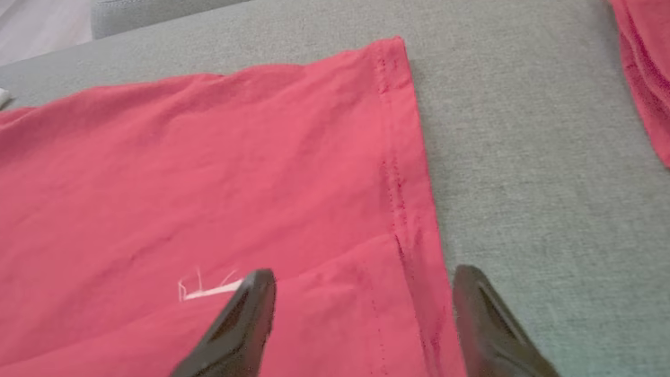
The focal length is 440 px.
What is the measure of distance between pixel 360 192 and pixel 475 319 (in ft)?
0.32

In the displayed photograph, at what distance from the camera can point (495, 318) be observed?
0.08 metres

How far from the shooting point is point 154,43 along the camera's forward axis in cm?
33.5

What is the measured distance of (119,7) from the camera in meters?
0.57

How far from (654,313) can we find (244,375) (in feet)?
0.42

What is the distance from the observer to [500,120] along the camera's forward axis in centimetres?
19.7

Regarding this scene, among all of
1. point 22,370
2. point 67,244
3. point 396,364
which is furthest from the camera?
point 67,244

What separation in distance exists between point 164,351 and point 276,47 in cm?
19.8

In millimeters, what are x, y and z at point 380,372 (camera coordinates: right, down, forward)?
(14, 55, 127)

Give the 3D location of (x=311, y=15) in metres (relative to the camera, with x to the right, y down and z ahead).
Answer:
(-0.016, -0.115, 0.313)

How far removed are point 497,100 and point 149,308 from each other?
0.568 feet

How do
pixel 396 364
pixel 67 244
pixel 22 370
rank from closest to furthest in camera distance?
pixel 396 364
pixel 22 370
pixel 67 244

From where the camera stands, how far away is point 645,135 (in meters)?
0.17

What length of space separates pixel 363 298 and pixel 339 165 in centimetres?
6.6

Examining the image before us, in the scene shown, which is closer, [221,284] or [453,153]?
[221,284]

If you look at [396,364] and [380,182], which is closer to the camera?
[396,364]

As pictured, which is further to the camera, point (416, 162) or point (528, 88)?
point (528, 88)

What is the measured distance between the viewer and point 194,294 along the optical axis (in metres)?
0.16

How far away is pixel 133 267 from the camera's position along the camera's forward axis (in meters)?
0.18

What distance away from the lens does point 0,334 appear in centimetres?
17.2

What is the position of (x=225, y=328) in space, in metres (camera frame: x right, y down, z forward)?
(-0.022, 0.028, 0.087)

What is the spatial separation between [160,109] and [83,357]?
0.13m

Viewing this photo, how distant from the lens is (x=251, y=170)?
20.0 centimetres
